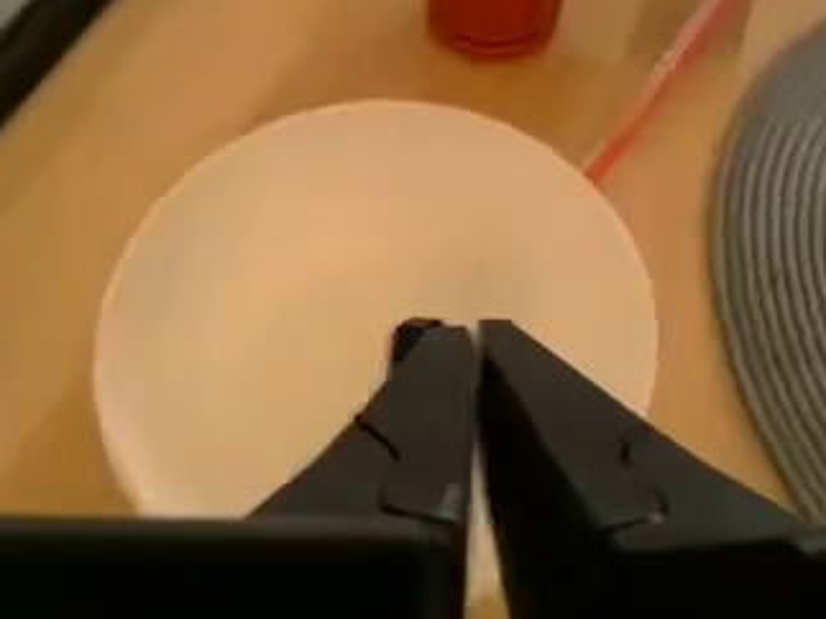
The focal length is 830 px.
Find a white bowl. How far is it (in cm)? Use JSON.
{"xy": [377, 300], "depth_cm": 30.4}
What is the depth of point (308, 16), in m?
0.395
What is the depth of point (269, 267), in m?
0.309
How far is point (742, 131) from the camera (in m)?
0.340
